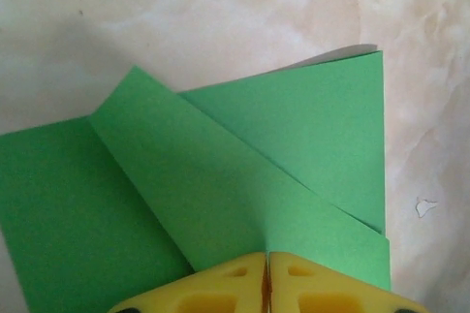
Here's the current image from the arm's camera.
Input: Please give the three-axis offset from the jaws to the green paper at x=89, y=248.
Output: left 3.2 centimetres, up 2.2 centimetres and back 1.7 centimetres
